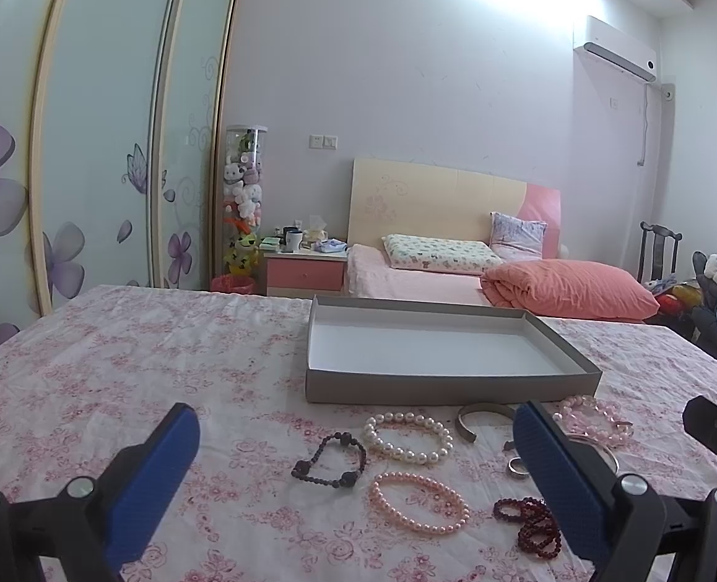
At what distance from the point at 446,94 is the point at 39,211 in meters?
2.283

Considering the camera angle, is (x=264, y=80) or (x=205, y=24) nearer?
(x=205, y=24)

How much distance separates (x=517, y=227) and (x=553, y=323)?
6.063 feet

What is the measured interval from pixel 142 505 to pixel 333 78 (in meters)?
2.458

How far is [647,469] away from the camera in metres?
0.242

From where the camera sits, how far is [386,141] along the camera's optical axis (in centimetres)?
225.0

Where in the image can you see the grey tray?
(446, 387)

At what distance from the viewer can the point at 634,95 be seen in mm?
2202

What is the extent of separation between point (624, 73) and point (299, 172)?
2730mm

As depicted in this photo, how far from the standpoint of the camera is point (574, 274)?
1.346 m

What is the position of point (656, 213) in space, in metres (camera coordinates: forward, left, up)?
(2.456, -2.534, 0.680)

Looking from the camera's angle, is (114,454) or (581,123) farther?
(581,123)

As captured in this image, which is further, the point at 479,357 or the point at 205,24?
the point at 205,24

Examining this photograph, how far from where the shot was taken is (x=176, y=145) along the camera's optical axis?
156.8 cm

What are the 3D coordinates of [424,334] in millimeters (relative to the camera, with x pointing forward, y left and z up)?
(497, -87, -58)

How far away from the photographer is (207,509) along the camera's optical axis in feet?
0.652

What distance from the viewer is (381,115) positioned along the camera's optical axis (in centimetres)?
219.7

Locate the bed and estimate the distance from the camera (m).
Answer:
[50,393], 0.266 m

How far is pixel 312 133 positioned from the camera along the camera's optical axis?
2200 millimetres
